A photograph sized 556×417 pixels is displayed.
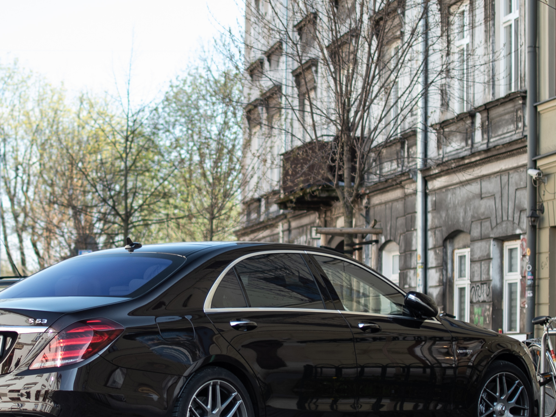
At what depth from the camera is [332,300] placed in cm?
845

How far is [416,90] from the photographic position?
2348cm

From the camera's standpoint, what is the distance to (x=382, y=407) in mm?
8436

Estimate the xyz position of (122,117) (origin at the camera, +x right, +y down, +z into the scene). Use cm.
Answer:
(-486, -285, 3692)

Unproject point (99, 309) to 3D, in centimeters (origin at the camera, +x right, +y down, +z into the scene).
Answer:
(-107, 60, 703)

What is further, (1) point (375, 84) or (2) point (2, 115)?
(2) point (2, 115)

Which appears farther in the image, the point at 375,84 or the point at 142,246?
the point at 375,84

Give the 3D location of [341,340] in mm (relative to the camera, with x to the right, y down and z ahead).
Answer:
(441, 919, 8234)

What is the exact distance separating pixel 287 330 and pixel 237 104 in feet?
65.6

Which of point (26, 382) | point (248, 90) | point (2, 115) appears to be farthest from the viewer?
point (2, 115)

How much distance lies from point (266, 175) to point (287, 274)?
26.0 meters

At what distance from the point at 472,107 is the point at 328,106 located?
3.79 meters

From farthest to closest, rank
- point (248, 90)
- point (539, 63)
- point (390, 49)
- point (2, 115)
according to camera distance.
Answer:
1. point (2, 115)
2. point (248, 90)
3. point (390, 49)
4. point (539, 63)

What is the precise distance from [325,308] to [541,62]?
11.7m

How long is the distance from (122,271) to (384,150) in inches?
683

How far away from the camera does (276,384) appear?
25.4 feet

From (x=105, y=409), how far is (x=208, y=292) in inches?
47.5

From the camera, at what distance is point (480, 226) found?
68.5 feet

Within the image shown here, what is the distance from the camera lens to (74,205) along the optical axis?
123 feet

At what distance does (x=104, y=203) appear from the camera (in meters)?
35.0

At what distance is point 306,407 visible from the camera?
792 centimetres

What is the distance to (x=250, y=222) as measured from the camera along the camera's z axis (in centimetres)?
3669
